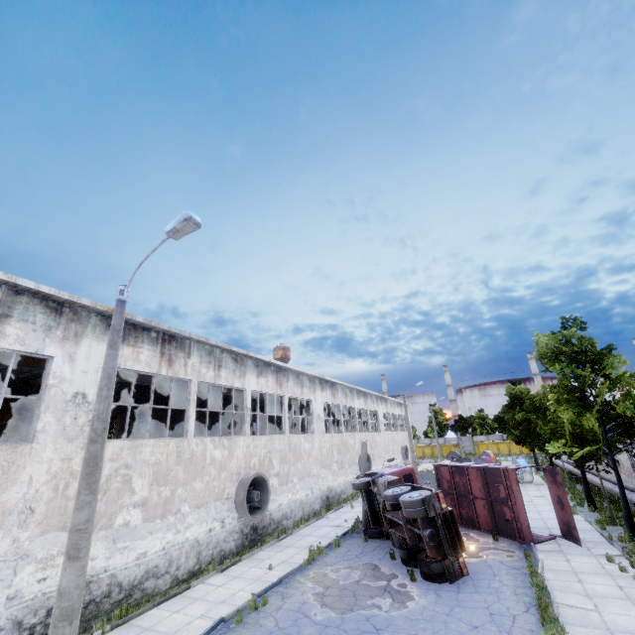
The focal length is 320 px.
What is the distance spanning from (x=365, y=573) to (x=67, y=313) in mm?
14659

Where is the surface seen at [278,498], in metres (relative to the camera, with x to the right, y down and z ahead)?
(-2.34, 10.82, 18.97)

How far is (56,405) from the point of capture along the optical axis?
10.1 meters

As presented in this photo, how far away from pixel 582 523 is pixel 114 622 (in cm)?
2157

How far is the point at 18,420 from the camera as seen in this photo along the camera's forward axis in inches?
640

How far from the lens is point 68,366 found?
10656 millimetres

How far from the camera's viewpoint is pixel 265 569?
44.3 feet

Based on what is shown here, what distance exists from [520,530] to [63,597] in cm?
1716

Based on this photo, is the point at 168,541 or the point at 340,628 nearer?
the point at 340,628

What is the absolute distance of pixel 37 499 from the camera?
30.2 ft

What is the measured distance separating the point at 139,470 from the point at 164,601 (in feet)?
14.6

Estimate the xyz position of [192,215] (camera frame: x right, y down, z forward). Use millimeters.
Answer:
(-3009, -2457, 7672)

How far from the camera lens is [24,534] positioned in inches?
347

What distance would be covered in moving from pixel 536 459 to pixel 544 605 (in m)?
35.5

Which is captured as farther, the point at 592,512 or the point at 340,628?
the point at 592,512

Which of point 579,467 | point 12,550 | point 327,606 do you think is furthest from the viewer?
point 579,467

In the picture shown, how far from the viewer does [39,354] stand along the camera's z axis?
1008 centimetres

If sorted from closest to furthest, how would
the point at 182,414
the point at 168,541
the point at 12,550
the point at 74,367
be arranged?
the point at 12,550 → the point at 74,367 → the point at 168,541 → the point at 182,414

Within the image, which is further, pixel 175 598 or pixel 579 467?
pixel 579 467

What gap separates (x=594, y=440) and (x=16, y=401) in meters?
33.1

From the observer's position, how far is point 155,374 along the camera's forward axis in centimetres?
1364

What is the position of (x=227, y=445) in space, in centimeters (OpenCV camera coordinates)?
(-460, 658, 1627)

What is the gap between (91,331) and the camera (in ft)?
37.9
